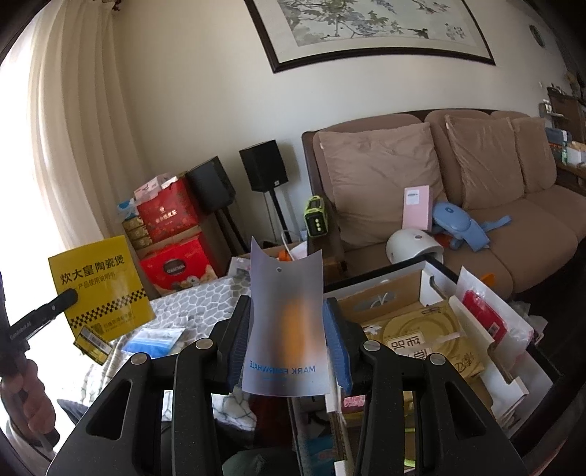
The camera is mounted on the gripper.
point (459, 133) distance to camera: 0.774 m.
direct distance the frosted plastic pouch at pixel (286, 322)–the brown sofa at pixel (458, 176): 1.157 m.
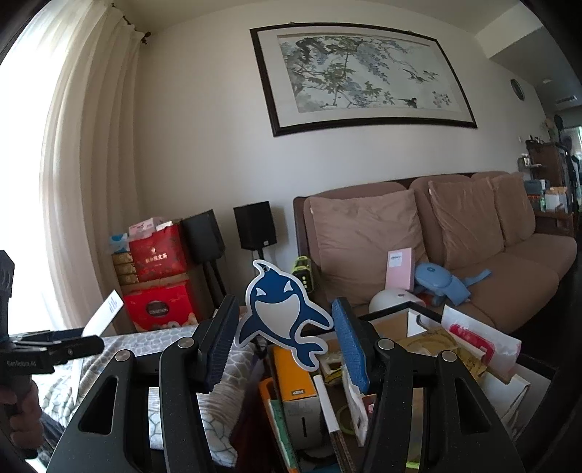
point (244, 133) distance to camera: 1.177 m.
direct distance point (244, 133)–point (322, 169): 0.501 m.
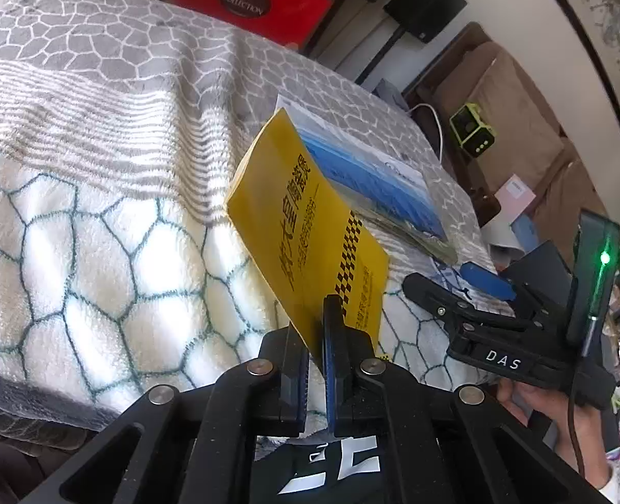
the yellow paper booklet at pixel (312, 231) distance to camera: 0.137 m.
direct distance the yellow paper booklet at pixel (312, 231)–point (97, 178): 0.108 m.
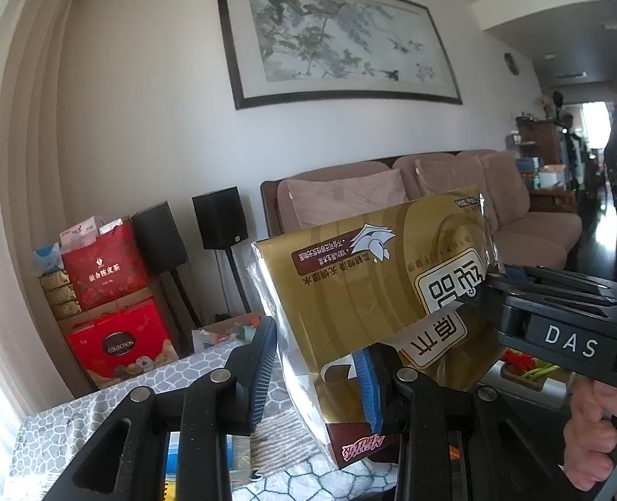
the gold tissue pack at pixel (372, 288) distance to camera: 0.088 m.
direct distance the gold tissue pack at pixel (372, 288)–point (538, 179): 2.451 m.
